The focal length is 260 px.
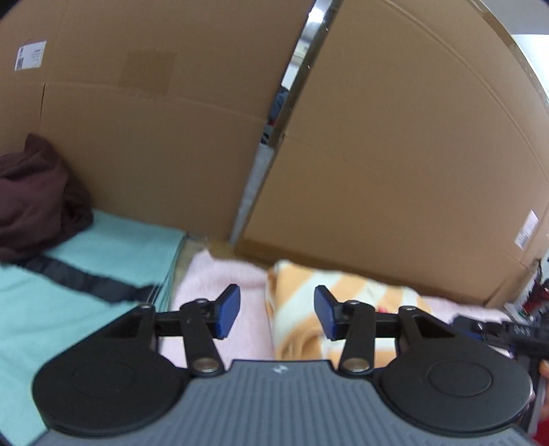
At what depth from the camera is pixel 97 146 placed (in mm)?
230

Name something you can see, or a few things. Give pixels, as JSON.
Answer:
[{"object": "box label", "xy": [525, 230]}]

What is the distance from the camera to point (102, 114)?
20.1 cm

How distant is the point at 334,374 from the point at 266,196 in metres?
0.25

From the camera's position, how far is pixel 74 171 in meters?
0.24

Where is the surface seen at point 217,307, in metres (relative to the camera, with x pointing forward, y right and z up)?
(0.096, -0.026, -0.032)

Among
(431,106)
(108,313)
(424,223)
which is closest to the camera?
(108,313)

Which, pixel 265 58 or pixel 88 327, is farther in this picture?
pixel 265 58

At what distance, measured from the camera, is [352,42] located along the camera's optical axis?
0.20 m

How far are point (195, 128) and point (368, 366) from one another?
253mm

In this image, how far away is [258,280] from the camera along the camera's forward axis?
0.913 feet

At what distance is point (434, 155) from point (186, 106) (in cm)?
29.5

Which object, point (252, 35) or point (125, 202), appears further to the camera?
point (125, 202)

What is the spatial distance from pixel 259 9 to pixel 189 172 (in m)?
0.19

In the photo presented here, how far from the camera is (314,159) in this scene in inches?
10.89

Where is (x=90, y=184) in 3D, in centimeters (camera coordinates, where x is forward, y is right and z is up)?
(26.1, -24.8, 5.6)

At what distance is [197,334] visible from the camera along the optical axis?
73 millimetres

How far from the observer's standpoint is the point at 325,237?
13.12 inches
